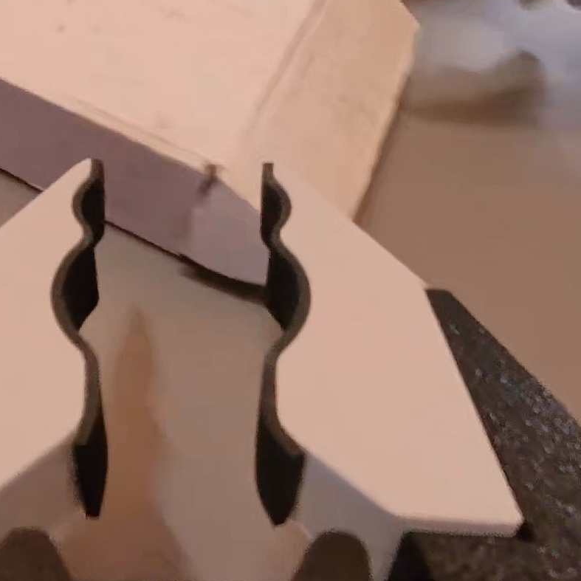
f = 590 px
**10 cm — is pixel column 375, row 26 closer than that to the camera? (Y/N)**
N

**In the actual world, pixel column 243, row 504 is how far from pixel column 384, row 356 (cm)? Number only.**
11.6

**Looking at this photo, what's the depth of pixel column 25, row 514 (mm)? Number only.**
65

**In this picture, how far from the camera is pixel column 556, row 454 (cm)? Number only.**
7.9

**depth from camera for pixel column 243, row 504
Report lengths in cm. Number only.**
18.6

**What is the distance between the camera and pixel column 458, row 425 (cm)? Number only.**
8.0

